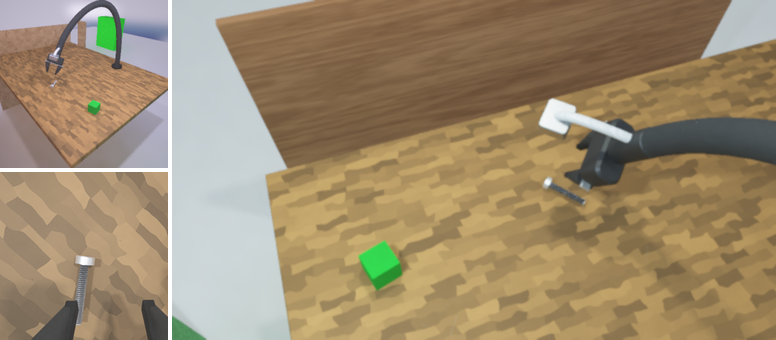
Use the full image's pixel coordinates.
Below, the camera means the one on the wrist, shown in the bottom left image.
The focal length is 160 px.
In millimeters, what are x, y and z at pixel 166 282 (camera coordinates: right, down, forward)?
(122, 40, 222)

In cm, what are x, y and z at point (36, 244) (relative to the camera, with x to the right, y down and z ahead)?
(-5.3, -1.3, 19.6)

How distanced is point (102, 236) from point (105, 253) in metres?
0.02

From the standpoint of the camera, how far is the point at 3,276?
19.1 centimetres

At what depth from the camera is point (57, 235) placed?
7.84 inches

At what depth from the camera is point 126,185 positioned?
21.1 centimetres

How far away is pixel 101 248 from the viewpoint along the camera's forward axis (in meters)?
0.21

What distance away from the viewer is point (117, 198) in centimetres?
21.0

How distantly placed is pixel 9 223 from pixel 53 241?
0.165ft

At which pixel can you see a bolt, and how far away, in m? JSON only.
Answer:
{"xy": [82, 283], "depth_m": 0.187}

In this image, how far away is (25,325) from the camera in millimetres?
195

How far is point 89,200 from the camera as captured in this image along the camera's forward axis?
0.20m

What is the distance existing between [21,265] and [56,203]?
82 millimetres

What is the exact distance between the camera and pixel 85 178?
203 mm
